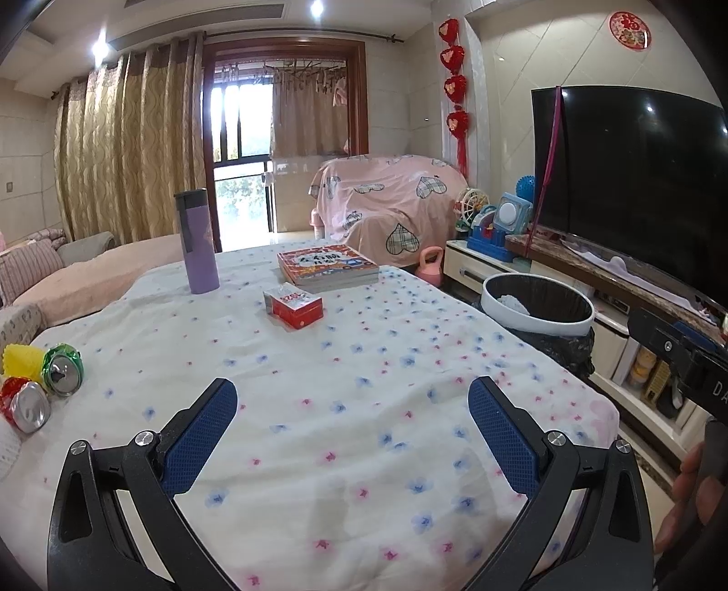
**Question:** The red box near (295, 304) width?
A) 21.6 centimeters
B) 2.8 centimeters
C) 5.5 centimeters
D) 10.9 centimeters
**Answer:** C

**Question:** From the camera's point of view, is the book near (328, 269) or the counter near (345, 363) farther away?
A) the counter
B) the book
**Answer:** B

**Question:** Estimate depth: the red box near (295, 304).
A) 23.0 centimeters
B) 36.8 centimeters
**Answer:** B

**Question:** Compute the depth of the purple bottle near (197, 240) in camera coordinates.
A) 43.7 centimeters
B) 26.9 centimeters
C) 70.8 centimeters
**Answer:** A

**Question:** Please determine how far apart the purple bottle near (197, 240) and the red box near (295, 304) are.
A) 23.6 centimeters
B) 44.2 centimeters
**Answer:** A

